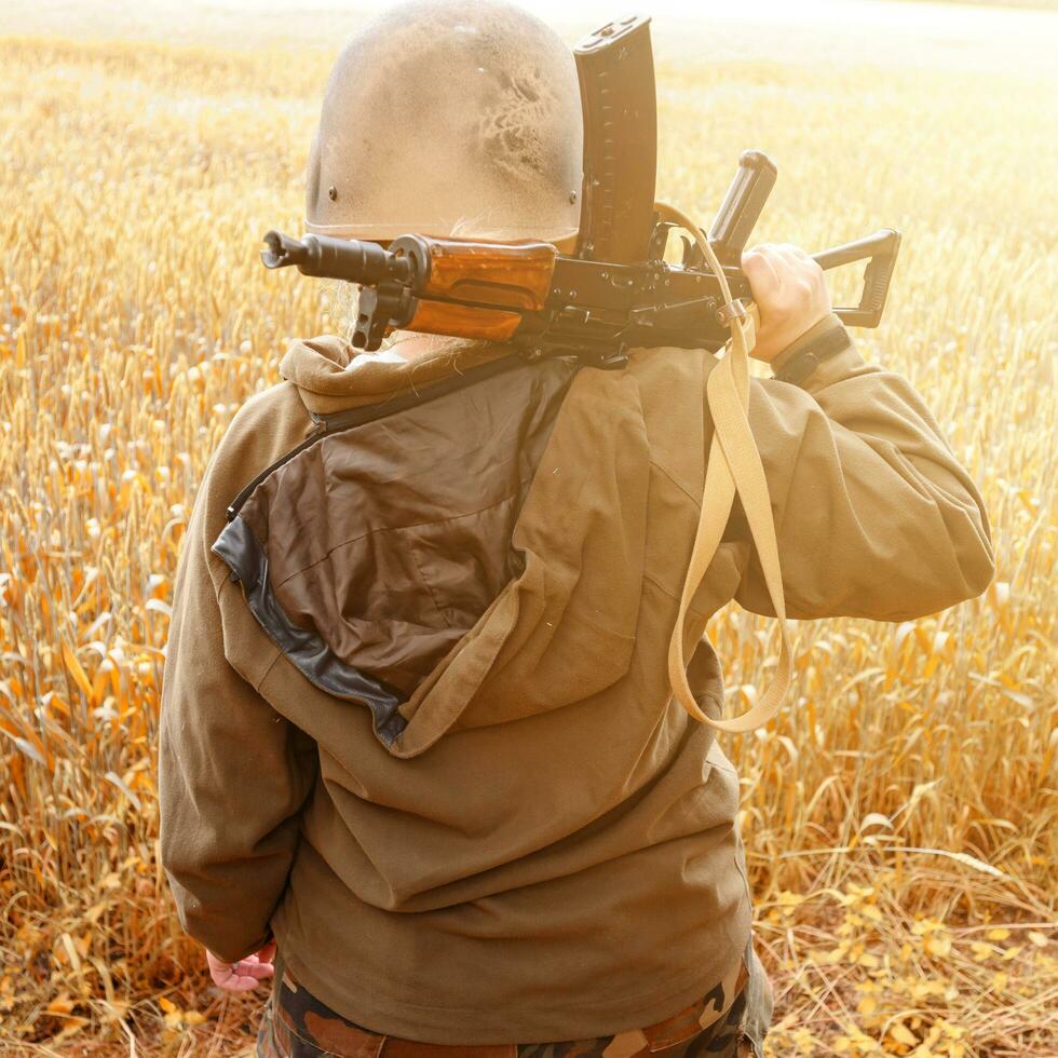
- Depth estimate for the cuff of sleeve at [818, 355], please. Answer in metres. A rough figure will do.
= 1.7
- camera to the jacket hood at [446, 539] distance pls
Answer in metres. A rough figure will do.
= 1.6
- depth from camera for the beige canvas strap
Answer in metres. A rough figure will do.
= 1.5
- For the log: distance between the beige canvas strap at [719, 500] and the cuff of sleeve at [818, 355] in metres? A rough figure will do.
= 0.3
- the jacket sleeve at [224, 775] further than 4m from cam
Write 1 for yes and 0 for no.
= 0
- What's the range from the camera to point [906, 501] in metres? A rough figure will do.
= 1.6
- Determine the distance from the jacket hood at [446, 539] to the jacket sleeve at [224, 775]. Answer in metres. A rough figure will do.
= 0.3
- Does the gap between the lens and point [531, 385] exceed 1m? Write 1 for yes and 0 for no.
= 1
